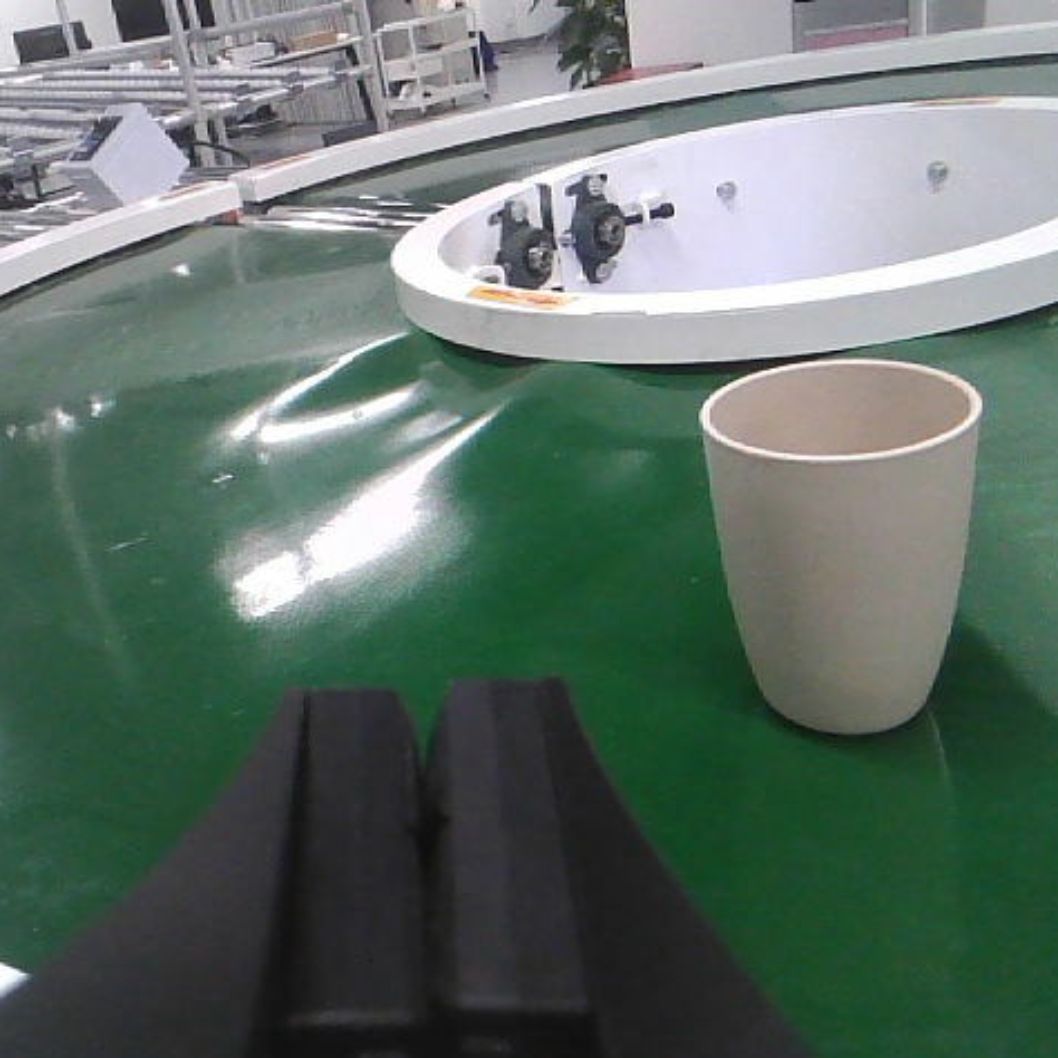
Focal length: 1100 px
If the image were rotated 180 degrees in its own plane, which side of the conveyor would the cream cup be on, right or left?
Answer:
Left
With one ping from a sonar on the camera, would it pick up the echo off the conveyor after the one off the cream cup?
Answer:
Yes
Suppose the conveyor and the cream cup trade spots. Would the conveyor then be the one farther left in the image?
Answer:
No
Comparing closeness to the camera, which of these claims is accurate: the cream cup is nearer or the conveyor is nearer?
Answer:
The cream cup is nearer
